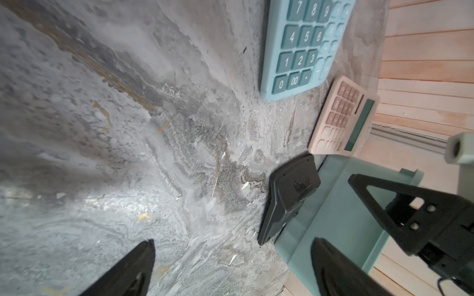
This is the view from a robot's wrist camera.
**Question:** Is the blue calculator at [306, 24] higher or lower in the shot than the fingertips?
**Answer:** Higher

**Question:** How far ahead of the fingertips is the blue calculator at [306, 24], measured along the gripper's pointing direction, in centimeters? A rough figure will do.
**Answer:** About 10 centimeters

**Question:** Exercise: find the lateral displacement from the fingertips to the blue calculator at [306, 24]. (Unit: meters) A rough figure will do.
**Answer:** Right 0.06 meters

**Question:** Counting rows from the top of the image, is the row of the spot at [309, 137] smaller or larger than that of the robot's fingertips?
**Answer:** Smaller

